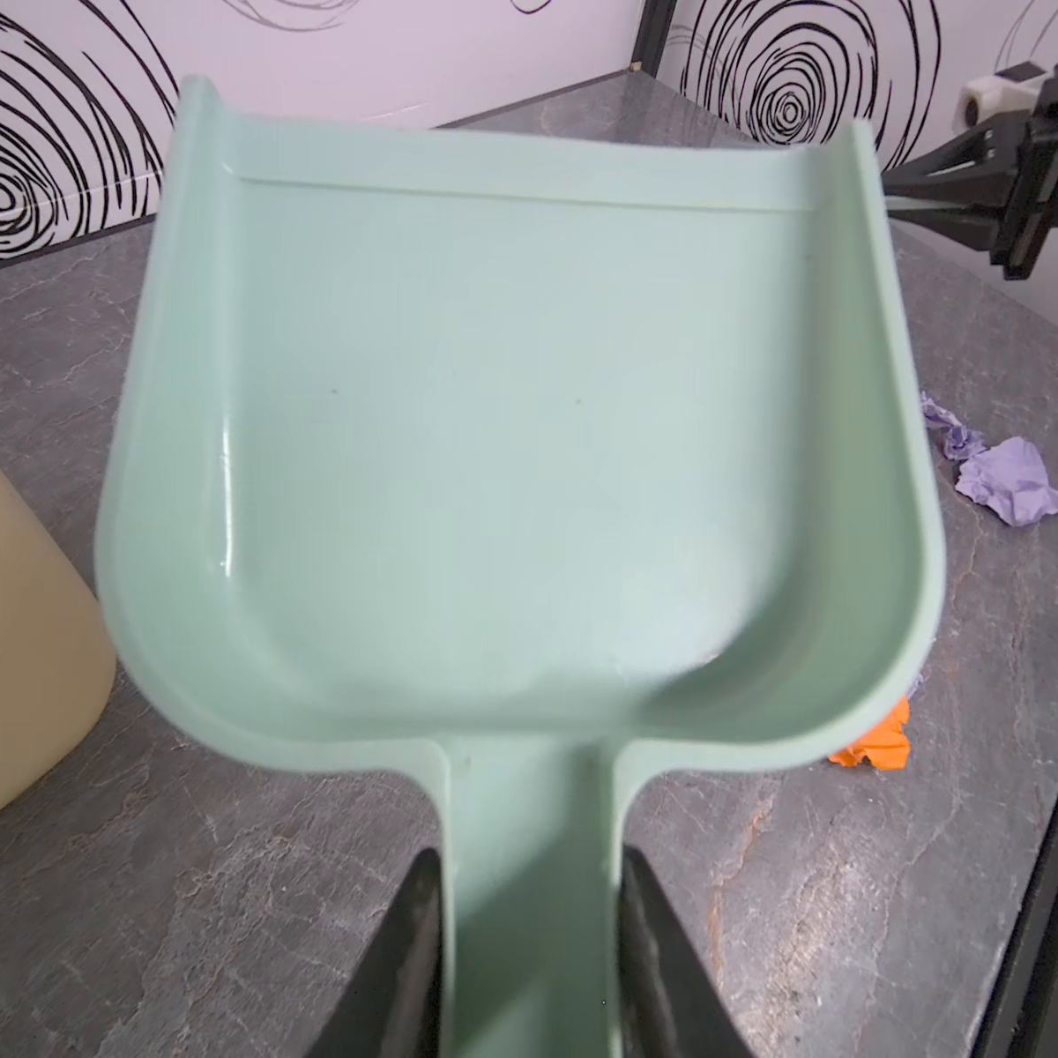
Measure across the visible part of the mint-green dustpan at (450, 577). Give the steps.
Actual span ≈ 13.4 cm
Edge pixels: (95, 551), (940, 614)
Span in pixels = √((940 − 95)² + (614 − 551)²) = 847 px
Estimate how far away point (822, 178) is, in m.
0.133
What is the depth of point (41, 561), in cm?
22.9
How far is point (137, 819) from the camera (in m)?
0.262
